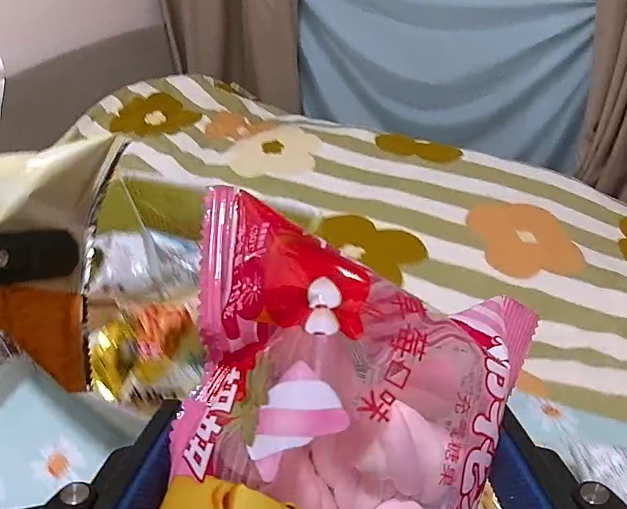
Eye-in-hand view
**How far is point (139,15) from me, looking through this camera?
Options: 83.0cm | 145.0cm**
145.0cm

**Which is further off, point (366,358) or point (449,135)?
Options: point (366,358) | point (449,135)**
point (449,135)

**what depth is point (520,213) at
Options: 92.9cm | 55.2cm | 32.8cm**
92.9cm

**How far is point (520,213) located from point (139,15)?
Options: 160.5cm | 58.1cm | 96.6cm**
160.5cm

